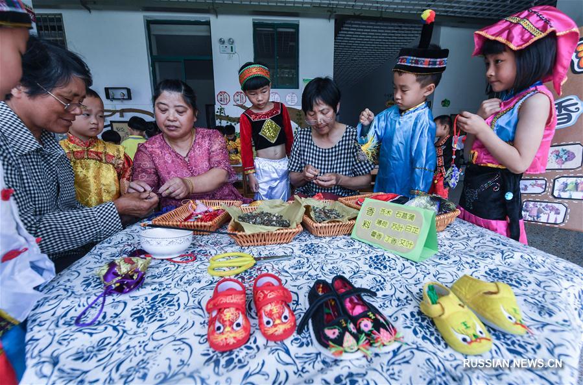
width (the black embroidered shoe @ (332, 325)) (centimetres):
6.2
width (the colorful sachet pouch @ (117, 281)) (centimetres):
6.8
width (the yellow embroidered shoe @ (491, 303)) (centimetres):
6.9
the yellow embroidered shoe @ (491, 303) size along longest axis (centimetres):
14.2
range to the boy wearing black hat (centimetres):
103.6
the yellow embroidered shoe @ (491, 303) compared to the colorful sachet pouch @ (117, 281), nearer:
yellow embroidered shoe
